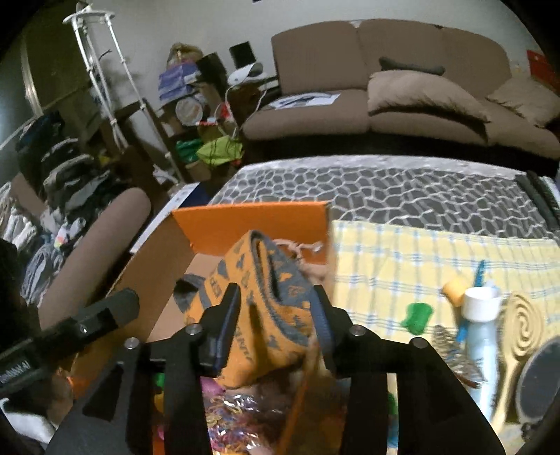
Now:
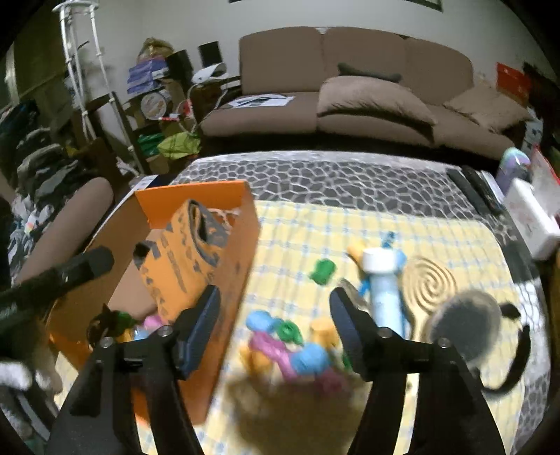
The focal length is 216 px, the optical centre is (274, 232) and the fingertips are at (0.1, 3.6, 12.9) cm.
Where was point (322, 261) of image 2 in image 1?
[418, 306]
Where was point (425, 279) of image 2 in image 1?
[519, 321]
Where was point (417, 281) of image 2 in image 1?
[513, 326]
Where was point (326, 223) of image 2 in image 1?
[414, 250]
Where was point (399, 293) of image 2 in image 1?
[497, 342]
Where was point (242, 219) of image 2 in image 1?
[326, 259]
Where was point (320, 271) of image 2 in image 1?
[415, 319]
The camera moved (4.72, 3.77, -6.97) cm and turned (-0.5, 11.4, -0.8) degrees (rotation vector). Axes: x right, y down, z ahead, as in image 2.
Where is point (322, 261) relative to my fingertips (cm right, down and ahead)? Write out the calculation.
Match in image 1: (418, 306)
Lens distortion: too large to triangulate
Depth ≈ 27.1 cm
Right of the camera = (x - centre x) * depth / focal length = (322 - 274) * 27.1 / 216 = 6.0 cm
Down from the camera = (y - centre y) * depth / focal length = (261 - 232) * 27.1 / 216 = 3.6 cm
From the fingertips = (right, down, depth) - fingertips = (6.0, 3.6, 27.1) - (0.1, 3.6, 12.9) = (5.9, 0.0, 14.2) cm
Would closing now pinch that exact spot? no
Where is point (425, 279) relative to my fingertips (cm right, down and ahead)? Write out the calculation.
Match in image 1: (519, 321)
Lens distortion: too large to triangulate
Depth ≈ 20.7 cm
Right of the camera ≈ 18.0 cm
Down from the camera ≈ 5.5 cm
From the fingertips = (right, down, depth) - fingertips = (18.0, 5.5, 20.7) - (0.1, 3.6, 12.9) = (17.9, 1.9, 7.8) cm
Would closing now pinch that exact spot? no
